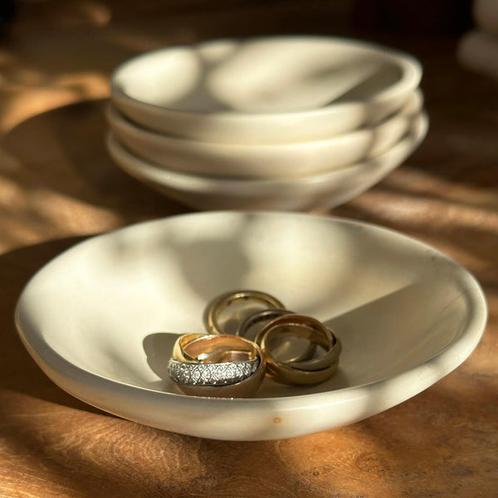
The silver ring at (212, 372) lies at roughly 0.281 m from the camera.
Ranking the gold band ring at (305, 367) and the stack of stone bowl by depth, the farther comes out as the stack of stone bowl.
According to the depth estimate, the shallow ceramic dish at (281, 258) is 0.333 m from the camera.
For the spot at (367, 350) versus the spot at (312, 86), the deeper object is the spot at (312, 86).
